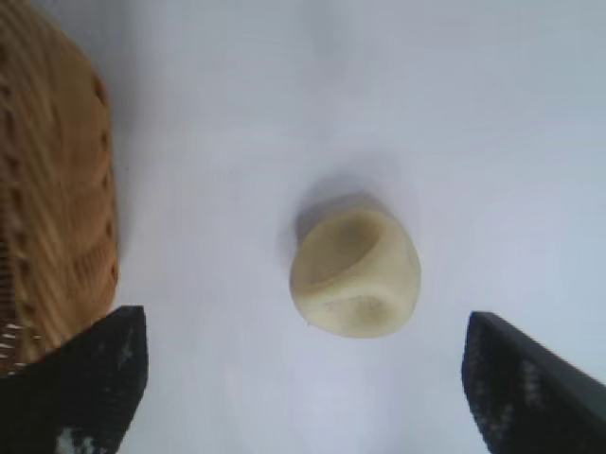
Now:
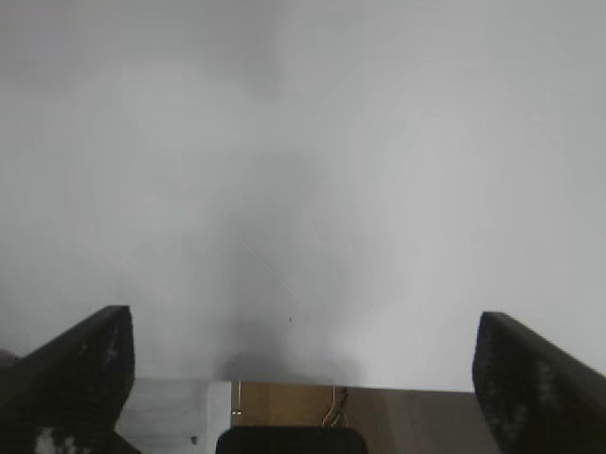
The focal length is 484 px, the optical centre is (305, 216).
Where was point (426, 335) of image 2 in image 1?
out of view
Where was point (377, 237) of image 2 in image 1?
out of view
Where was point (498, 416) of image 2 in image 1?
on the gripper
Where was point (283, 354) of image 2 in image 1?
out of view
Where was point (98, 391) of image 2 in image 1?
on the gripper
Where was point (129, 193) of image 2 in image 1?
out of view
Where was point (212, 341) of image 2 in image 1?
out of view
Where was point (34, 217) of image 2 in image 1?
out of view
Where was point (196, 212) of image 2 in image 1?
out of view
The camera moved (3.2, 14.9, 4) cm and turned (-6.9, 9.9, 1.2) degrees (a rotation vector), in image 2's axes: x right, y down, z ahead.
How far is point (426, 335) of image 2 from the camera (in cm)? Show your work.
In image 1: out of view, so can't triangulate
Depth by eye ≈ 30.1 cm
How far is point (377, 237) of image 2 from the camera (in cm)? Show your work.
In image 1: out of view, so can't triangulate
Depth by eye ≈ 27.5 cm
